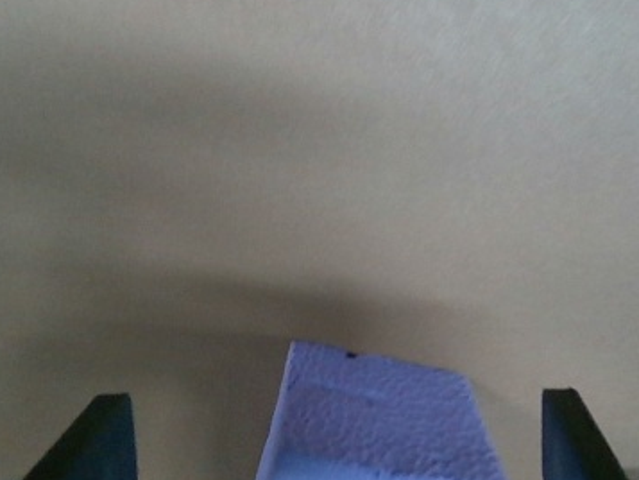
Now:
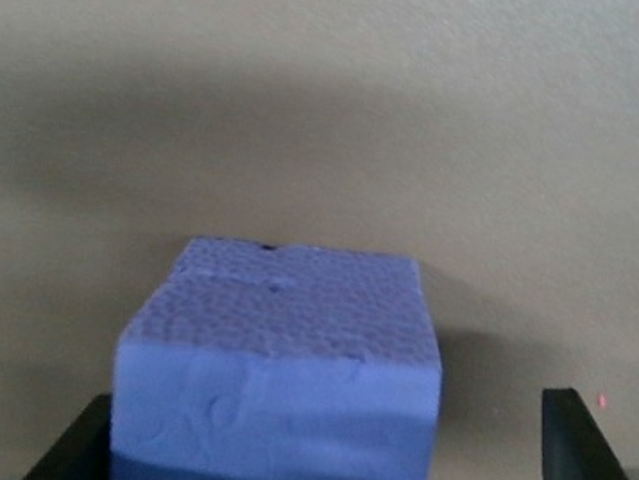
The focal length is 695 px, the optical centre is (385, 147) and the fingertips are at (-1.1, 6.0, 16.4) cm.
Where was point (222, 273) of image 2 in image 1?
[328, 383]
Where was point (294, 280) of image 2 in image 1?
[383, 394]
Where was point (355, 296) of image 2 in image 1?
[432, 414]
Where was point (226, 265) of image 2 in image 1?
[328, 375]
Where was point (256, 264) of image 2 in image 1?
[350, 374]
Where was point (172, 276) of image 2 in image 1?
[291, 387]
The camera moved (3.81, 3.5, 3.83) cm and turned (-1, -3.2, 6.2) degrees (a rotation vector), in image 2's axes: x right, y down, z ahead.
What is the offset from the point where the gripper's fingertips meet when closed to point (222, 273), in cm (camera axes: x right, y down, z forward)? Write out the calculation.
Same point in image 1: (328, 383)
Lens distortion: small
Without the rotation = (328, 383) rotated by (1, 3.2, -6.2) degrees = (392, 372)
Shift in x = 392 - 222 = 170 px
Pixels from centre = 392 - 385 = 7 px
Depth = (focal length * move right - pixels from centre * move ahead) / shift = (695 * 3.81 - 7 * 3.83) / 170 = (2647.95 - 26.81) / 170 = 2621.14 / 170 = 15.4 cm
Right of the camera = (x - centre x) * depth / focal length = (222 - 385) * 15.4 / 695 = -3.6 cm
Down from the camera = (y - centre y) * depth / focal length = (273 - 147) * 15.4 / 695 = 2.8 cm
From the fingertips = (right, down, depth) - fingertips = (-3.6, 2.8, 15.4) - (-1.1, 6.0, 16.4) = (-2.5, -3.2, -1.0) cm
If I closed now, would that point be between the fingertips? no
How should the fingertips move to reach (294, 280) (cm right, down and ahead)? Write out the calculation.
Same point in image 1: (383, 394)
Lens distortion: small
Without the rotation = (383, 394) rotated by (1, 3.2, -6.2) degrees = (448, 378)
Shift in x = 448 - 294 = 154 px
Pixels from centre = 448 - 385 = 63 px
Depth = (focal length * move right - pixels from centre * move ahead) / shift = (695 * 3.81 - 63 * 3.83) / 154 = (2647.95 - 241.29) / 154 = 2406.66 / 154 = 15.6 cm
Right of the camera = (x - centre x) * depth / focal length = (294 - 385) * 15.6 / 695 = -2.0 cm
Down from the camera = (y - centre y) * depth / focal length = (280 - 147) * 15.6 / 695 = 3.0 cm
From the fingertips = (right, down, depth) - fingertips = (-2.0, 3.0, 15.6) - (-1.1, 6.0, 16.4) = (-0.9, -3.0, -0.8) cm
If I closed now, would that point be between the fingertips? no
